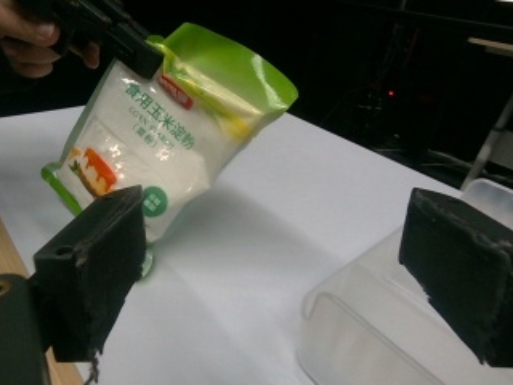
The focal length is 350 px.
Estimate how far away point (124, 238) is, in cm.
7.9
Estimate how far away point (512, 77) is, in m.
1.730
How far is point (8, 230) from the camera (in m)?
0.335
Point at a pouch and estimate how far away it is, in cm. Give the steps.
Location: (162, 137)
Edges: (109, 69), (218, 176)
Span in the image = √((218 - 109)² + (176 - 69)²) = 153 px
Actual span ≈ 12.7 cm
Distance from the camera = focal length · actual span / span in the image = 350 · 12.7 / 153 = 29.1 cm
